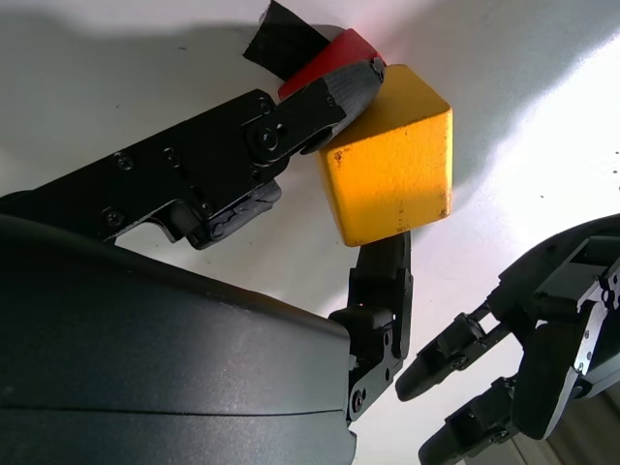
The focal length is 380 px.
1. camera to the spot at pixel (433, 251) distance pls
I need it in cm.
32.0 cm
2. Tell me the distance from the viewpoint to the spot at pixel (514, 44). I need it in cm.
21.5 cm
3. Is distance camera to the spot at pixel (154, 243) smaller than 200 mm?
no
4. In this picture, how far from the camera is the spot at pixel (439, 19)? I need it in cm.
19.8 cm
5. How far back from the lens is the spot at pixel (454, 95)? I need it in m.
0.229 m
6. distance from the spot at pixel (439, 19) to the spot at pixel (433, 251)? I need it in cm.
17.9 cm
